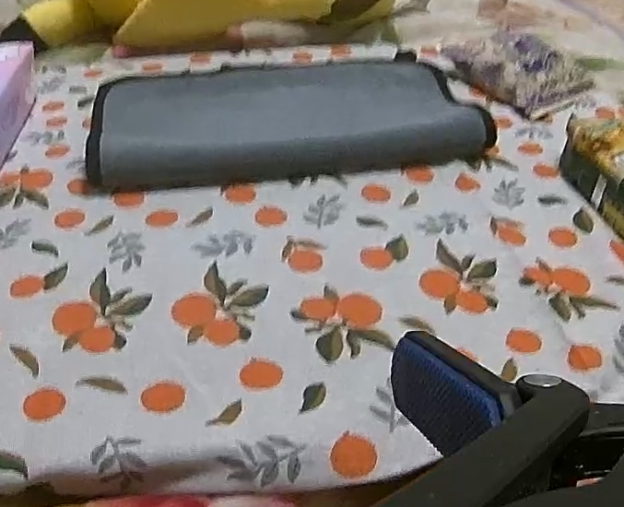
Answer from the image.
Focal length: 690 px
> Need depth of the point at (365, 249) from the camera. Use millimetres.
417 mm
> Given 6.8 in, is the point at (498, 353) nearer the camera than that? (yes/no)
No
